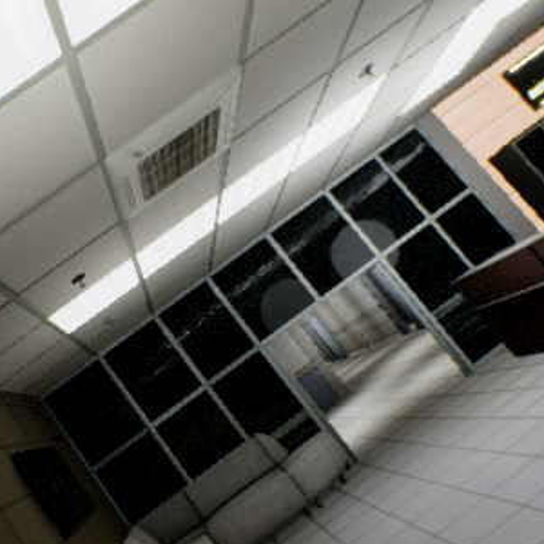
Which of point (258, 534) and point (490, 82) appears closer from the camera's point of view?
point (258, 534)

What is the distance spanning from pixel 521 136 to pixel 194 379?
5.52 metres

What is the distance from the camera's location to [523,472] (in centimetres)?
470

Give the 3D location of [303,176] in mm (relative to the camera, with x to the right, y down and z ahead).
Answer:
(301, -1103, 7332)

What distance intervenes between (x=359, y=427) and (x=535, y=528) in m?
6.17

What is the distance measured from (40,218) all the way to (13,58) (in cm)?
134

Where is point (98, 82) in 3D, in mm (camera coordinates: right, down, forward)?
(-816, -868, 2680)

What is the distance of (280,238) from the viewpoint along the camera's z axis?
8.69 m

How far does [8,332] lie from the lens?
4.54 m

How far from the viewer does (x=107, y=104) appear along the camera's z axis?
9.46 feet

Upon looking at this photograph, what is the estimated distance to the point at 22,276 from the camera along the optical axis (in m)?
3.82

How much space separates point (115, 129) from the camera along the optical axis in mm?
3135

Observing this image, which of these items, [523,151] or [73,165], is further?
[523,151]

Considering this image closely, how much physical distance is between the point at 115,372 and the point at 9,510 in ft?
12.8

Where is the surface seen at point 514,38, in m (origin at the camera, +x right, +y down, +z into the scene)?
(3.14, -3.10, 9.13)

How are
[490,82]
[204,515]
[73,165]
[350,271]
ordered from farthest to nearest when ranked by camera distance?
1. [490,82]
2. [350,271]
3. [204,515]
4. [73,165]

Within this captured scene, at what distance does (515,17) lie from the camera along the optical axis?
7966 mm

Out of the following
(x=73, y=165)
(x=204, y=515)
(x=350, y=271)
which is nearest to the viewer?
(x=73, y=165)

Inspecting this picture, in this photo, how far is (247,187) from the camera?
19.6 feet

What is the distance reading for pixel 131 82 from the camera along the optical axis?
2.88 metres

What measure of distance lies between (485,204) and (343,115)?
12.5 ft

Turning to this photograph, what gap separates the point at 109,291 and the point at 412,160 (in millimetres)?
5404
